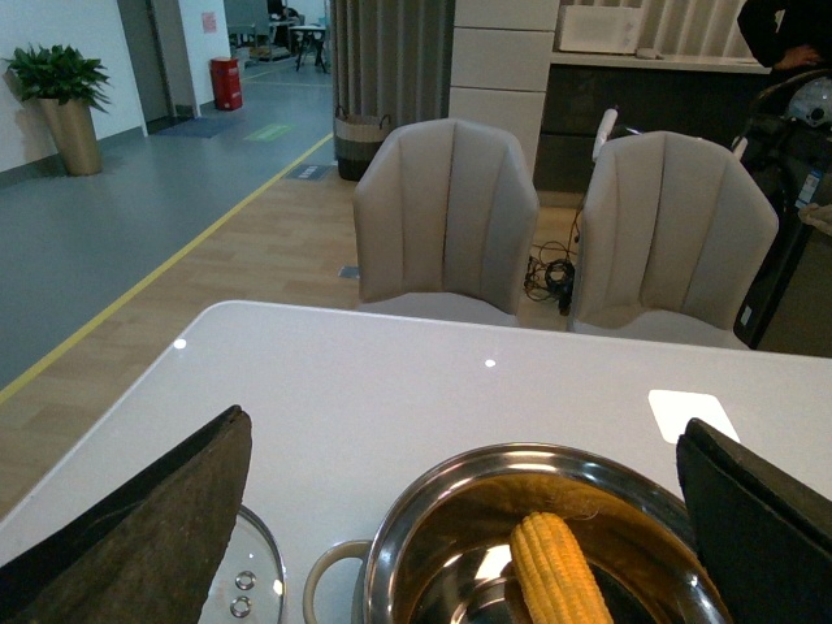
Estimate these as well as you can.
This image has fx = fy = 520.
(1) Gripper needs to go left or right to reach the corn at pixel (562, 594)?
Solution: right
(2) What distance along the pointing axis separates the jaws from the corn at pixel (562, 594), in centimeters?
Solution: approx. 13.1 centimeters
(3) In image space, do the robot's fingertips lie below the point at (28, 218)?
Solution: yes
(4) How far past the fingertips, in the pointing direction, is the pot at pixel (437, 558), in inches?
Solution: approx. 6.4 inches
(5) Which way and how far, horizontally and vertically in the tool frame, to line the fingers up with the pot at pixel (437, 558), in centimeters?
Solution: 0.8 centimeters right / 26.8 centimeters down
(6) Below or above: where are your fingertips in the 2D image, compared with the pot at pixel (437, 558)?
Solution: above
